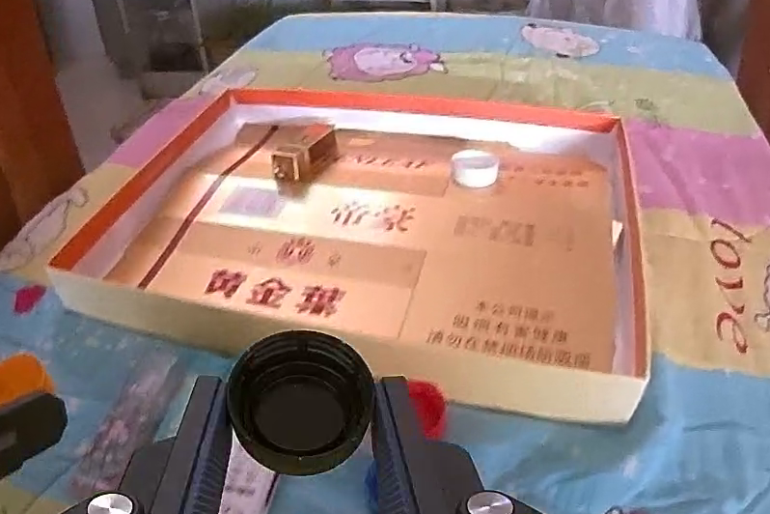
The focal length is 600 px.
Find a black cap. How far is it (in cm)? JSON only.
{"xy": [300, 414], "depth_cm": 11.9}
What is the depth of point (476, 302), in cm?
28.7
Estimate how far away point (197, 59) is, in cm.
214.4
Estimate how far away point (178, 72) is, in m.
2.201
